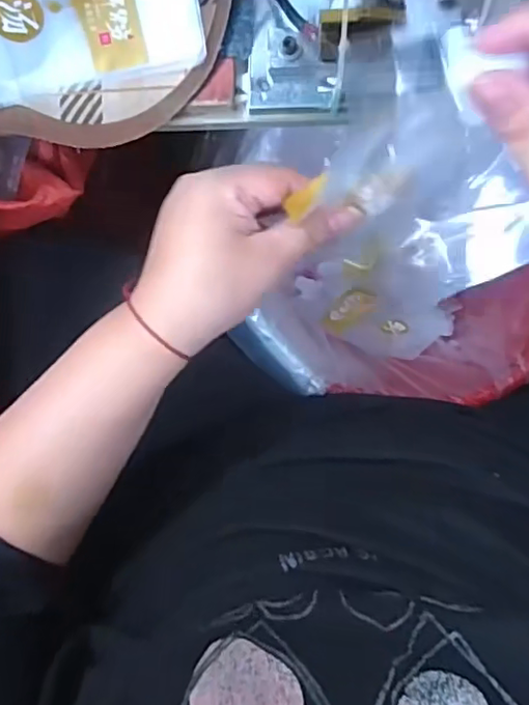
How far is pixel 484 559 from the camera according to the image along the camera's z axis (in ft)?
1.11

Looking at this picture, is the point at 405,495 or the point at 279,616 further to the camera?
the point at 405,495

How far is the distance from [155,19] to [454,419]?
35.8 centimetres

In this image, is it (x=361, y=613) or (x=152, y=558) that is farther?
(x=152, y=558)

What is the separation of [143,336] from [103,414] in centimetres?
4.7

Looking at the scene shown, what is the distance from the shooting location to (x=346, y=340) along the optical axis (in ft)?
2.43

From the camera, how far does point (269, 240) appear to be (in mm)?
319

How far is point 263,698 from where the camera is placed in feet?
0.88

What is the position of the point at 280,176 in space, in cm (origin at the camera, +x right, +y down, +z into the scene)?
(0.8, -9.7, 32.2)

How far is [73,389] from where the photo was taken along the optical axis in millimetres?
331

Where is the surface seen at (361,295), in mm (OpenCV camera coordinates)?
(125, -81, 813)

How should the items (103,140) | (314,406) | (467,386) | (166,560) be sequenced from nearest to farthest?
(166,560) → (103,140) → (314,406) → (467,386)

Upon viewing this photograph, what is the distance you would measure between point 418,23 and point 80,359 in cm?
27.8

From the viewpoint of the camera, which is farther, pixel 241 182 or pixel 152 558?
pixel 152 558

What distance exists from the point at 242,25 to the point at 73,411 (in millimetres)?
289

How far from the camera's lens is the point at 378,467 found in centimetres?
41.2

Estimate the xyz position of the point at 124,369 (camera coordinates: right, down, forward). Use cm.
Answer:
(-7.5, 0.7, 32.6)

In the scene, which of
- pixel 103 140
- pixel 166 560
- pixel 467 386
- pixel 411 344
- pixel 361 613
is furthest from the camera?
pixel 411 344

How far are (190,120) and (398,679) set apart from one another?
349 millimetres

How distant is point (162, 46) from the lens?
39.6cm

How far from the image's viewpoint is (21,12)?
0.37 meters

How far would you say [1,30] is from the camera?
37.2cm

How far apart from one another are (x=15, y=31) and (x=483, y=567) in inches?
16.85
